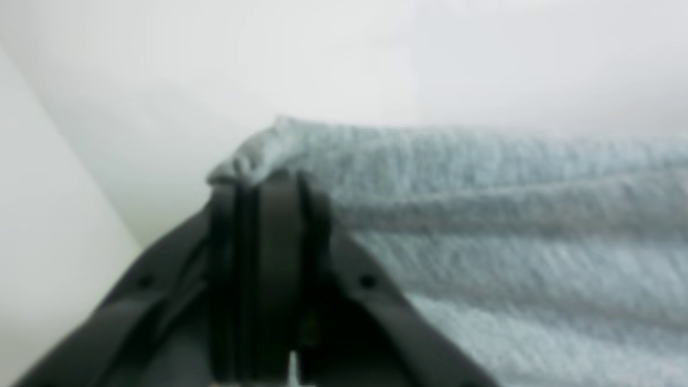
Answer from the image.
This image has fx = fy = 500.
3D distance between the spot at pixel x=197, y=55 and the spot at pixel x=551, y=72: 38.7 centimetres.
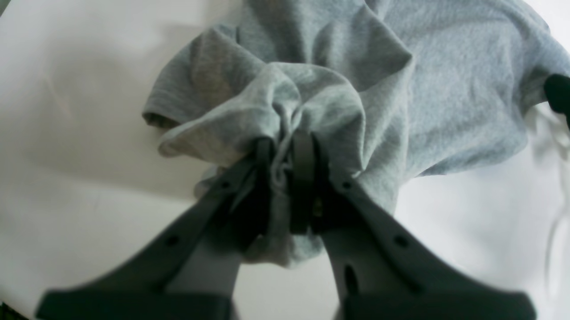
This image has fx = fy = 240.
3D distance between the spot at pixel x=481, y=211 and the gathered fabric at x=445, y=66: 14.8 centimetres.
